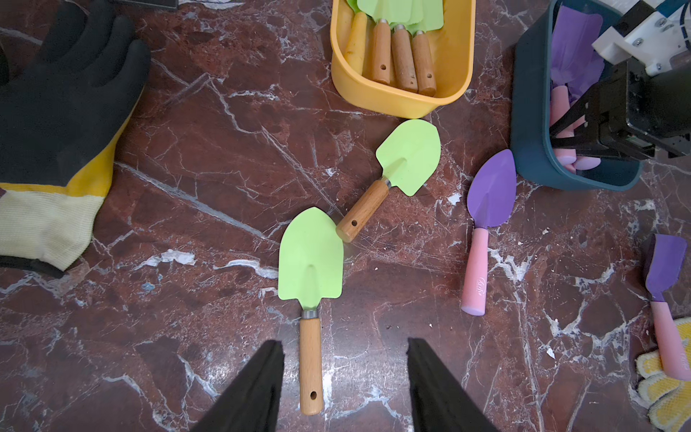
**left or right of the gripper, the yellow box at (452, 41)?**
Right

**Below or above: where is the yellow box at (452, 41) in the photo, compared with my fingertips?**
Above

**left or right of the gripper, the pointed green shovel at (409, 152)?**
Right

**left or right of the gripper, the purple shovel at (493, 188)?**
Right

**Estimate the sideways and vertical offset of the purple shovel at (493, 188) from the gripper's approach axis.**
Right by 20.7 centimeters, down by 3.2 centimeters

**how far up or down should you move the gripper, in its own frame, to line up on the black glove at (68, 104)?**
Up by 7.4 centimeters

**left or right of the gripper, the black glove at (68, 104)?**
Left

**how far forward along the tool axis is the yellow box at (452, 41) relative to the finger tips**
30.6 centimeters

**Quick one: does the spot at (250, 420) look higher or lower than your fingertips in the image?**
Lower

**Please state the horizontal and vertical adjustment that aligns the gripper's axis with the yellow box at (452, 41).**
Right by 13.8 centimeters, up by 13.4 centimeters

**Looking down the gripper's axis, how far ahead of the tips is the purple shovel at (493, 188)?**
25.3 centimeters

